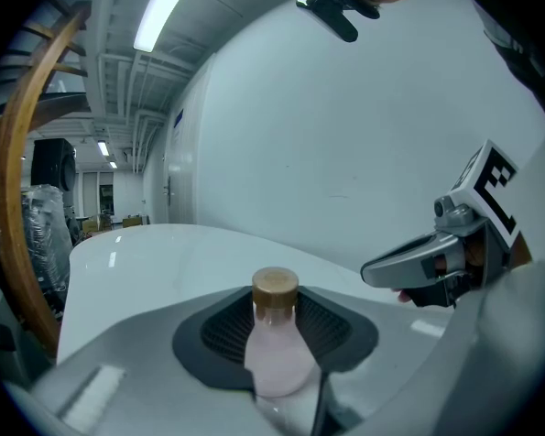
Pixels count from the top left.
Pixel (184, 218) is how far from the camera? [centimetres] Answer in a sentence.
In this image, the depth of pixel (184, 218) is roughly 98.6 centimetres.

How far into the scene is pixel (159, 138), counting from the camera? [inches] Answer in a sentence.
In camera coordinates, pixel (159, 138) has a depth of 66.5 inches.

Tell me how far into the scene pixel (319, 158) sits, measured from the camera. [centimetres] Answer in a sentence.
From the viewpoint of this photo, pixel (319, 158) is 34.5 centimetres away.

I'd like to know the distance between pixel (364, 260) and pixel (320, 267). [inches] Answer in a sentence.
The real-world distance between pixel (364, 260) and pixel (320, 267) is approximately 4.5 inches.

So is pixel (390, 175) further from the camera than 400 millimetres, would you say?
no

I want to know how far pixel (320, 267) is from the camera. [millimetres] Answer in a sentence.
From the lens, pixel (320, 267) is about 300 millimetres away.

